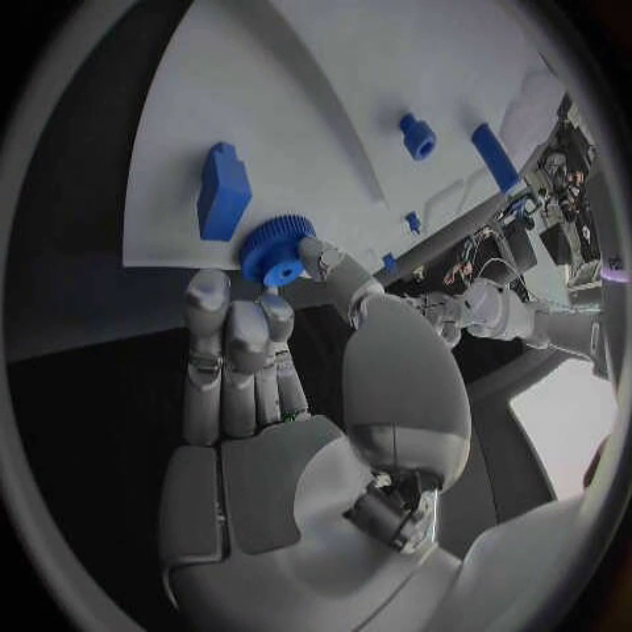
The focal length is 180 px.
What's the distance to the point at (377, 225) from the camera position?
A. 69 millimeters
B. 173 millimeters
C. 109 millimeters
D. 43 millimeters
B. 173 millimeters
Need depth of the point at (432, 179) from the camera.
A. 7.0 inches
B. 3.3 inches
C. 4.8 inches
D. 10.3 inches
C. 4.8 inches
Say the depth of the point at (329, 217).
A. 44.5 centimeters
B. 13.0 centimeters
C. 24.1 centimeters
B. 13.0 centimeters
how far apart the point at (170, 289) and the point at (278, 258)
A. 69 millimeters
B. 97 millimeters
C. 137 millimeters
B. 97 millimeters
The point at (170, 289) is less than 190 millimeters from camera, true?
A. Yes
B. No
A. Yes
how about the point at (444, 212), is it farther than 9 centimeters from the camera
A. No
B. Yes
B. Yes
